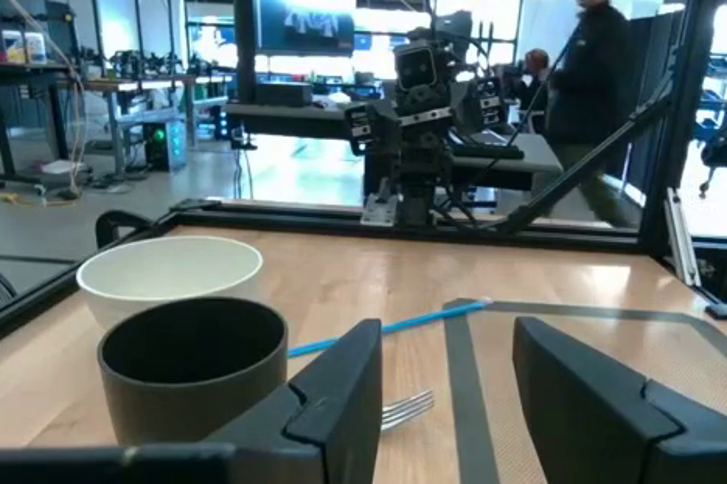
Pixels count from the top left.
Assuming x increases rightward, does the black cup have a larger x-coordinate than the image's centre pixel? No
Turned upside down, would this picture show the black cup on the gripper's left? No
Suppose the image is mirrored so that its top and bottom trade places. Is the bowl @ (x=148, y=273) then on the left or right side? Left
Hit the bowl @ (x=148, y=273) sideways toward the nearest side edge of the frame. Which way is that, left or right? Left
